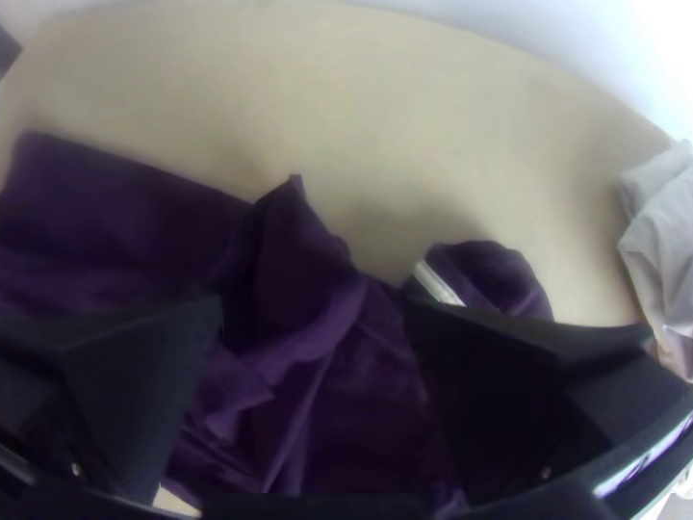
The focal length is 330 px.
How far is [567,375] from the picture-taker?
0.156ft

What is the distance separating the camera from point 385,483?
0.155m

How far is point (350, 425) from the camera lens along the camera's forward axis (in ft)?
0.551

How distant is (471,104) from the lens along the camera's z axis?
22.3 centimetres

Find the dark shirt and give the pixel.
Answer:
(300, 289)

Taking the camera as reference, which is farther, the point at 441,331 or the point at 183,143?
the point at 183,143

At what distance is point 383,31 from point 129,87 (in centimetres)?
25.8

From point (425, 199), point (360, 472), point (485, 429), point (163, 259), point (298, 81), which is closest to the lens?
point (485, 429)

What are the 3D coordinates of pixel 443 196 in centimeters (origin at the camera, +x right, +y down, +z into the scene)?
(6.4, -4.0, 20.9)

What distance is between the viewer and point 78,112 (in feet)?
0.807

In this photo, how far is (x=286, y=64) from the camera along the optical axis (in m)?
0.238

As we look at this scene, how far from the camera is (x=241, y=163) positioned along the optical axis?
0.723 ft

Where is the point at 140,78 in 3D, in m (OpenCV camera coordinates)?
(-0.207, -0.179, 0.248)

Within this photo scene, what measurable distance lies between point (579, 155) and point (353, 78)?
198 millimetres

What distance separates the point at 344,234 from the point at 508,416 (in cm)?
15.9

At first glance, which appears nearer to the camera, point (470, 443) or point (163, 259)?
point (470, 443)

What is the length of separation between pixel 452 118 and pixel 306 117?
11.0 centimetres

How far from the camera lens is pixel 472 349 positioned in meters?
0.074
